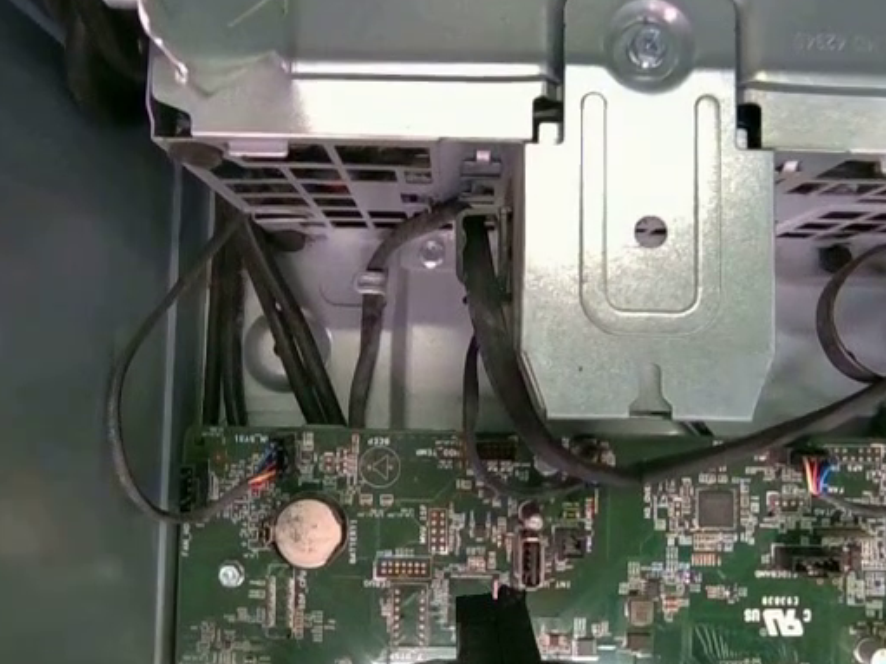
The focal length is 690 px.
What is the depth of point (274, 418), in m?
0.226
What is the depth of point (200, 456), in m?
0.207
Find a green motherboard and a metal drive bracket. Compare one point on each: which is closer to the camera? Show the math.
Green motherboard: at (723, 578), depth ≈ 20.7 cm
Metal drive bracket: at (642, 253), depth ≈ 13.0 cm
Depths: 13.0 < 20.7
Answer: metal drive bracket
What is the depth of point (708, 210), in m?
0.130
